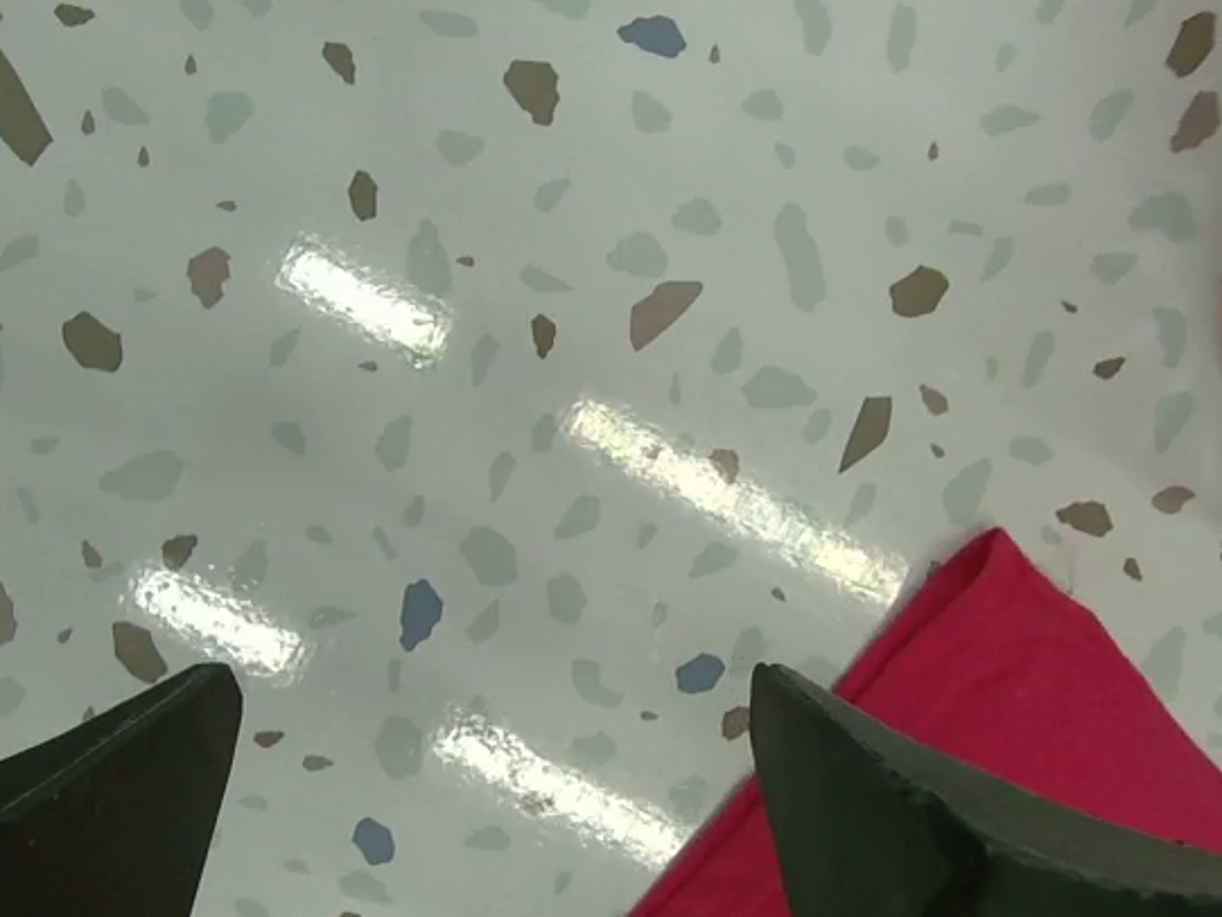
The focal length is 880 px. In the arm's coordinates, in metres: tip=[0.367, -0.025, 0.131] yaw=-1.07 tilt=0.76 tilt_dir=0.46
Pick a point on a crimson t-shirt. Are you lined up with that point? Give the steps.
Crimson t-shirt: pixel (1067, 690)
Spot straight below the gripper: (489, 587)
Gap right in the image ~ 0.187 m
Gap up in the image ~ -0.033 m
Image right, in the arm's axes = (cos(yaw), sin(yaw)) = (cos(-1.07), sin(-1.07)) = (0.480, -0.877)
Image up, in the arm's axes = (-sin(yaw), cos(yaw)) = (0.877, 0.480)
Move = gap right * image right + gap up * image up = 0.187 * (0.480, -0.877) + (-0.033) * (0.877, 0.480) = (0.061, -0.180) m
New position = tip + move = (0.367, -0.025) + (0.061, -0.180) = (0.428, -0.205) m
Distance to move = sqrt(0.061**2 + (-0.180)**2) = 0.190 m
Lined up (within 0.02 m)? 0.190 >= 0.02, so no
